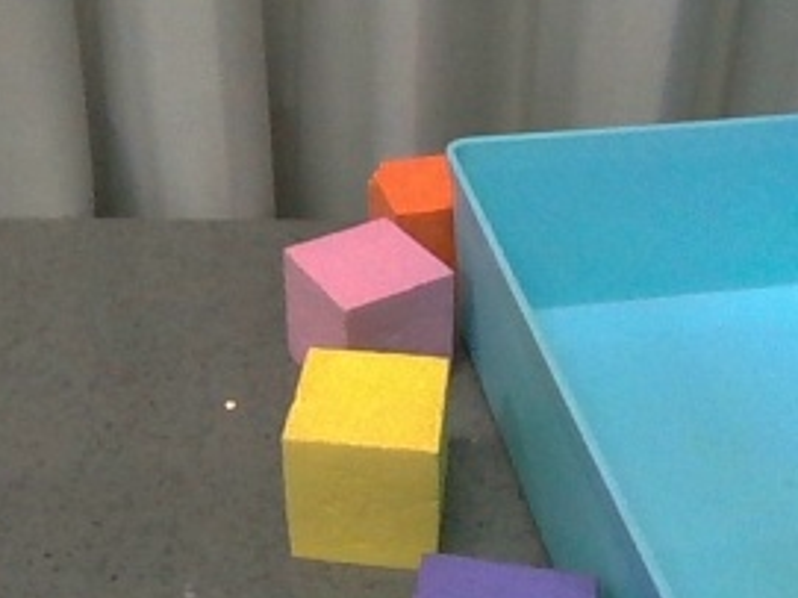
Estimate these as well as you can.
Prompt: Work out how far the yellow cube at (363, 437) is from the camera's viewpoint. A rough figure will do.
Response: About 0.44 metres from the camera.

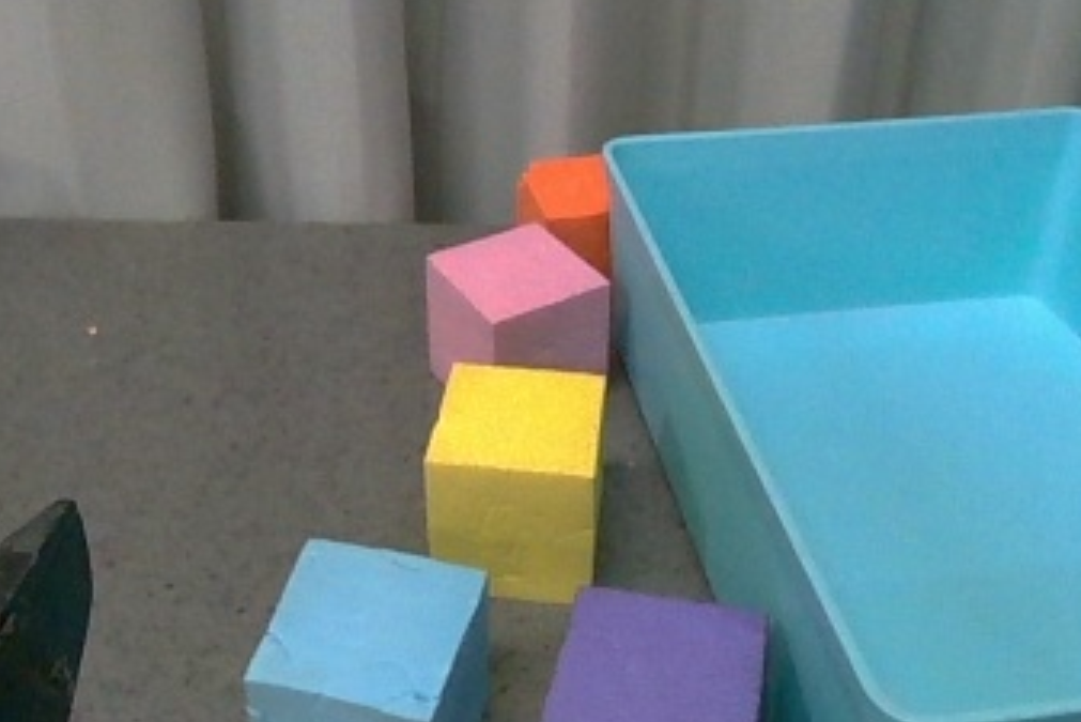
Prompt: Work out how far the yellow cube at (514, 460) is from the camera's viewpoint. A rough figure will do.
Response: About 0.44 metres from the camera.

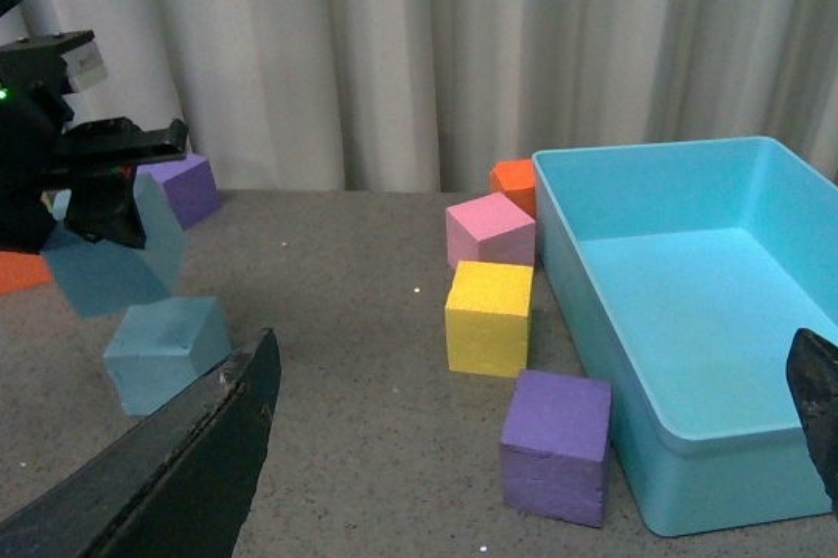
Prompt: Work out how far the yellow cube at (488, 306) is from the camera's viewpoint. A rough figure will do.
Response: About 0.44 metres from the camera.

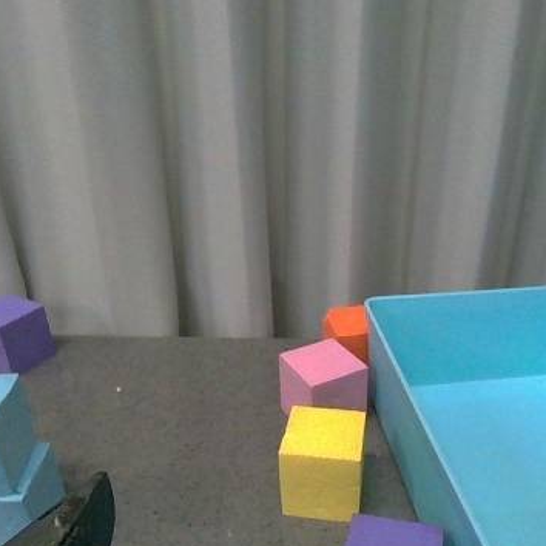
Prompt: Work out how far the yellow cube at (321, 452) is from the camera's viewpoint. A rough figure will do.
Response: About 0.44 metres from the camera.

